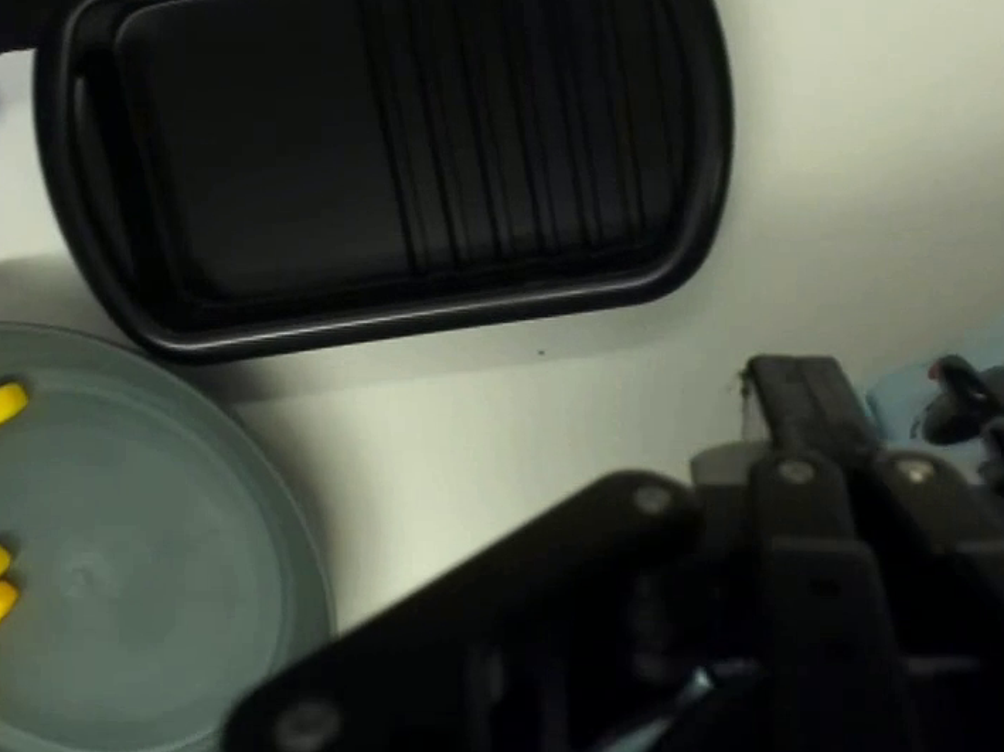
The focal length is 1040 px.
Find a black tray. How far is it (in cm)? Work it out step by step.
Location: (383, 105)
Edge pixels: (48, 190), (726, 63)
Size in pixels = √((726 − 48)² + (190 − 63)²) = 690 px
Physical size ≈ 26.5 cm
Depth = focal length × physical size / size in pixels = 1040 × 26.5 / 690 = 39.9 cm
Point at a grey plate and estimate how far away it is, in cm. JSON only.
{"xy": [130, 494], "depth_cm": 46.6}
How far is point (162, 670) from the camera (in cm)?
48.4
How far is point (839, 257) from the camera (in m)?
0.419
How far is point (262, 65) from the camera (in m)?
0.415
